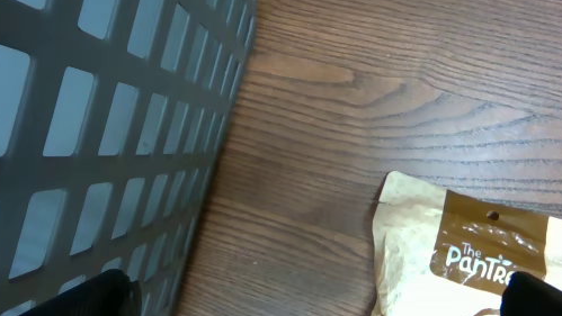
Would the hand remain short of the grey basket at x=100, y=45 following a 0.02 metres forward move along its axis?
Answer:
Yes
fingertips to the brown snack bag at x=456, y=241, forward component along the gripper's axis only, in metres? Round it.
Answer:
0.12
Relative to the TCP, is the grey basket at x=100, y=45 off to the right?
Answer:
No
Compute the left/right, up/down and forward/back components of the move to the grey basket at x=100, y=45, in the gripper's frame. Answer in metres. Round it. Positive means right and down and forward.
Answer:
[-0.06, -0.06, 0.05]
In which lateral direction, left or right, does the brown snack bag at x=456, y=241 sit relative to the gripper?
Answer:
right
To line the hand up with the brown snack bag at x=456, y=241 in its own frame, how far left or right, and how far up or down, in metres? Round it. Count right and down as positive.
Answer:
[0.10, 0.08]
